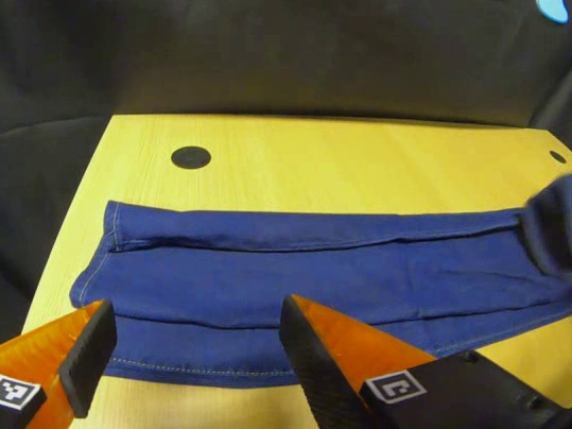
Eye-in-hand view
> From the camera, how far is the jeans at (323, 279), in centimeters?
31.7 cm
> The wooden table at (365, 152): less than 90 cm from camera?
yes
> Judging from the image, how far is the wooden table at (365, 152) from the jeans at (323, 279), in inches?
11.4 in
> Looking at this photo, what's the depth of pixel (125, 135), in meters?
0.476 m
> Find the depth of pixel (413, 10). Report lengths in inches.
16.6 in
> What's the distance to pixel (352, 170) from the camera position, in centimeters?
48.6 cm
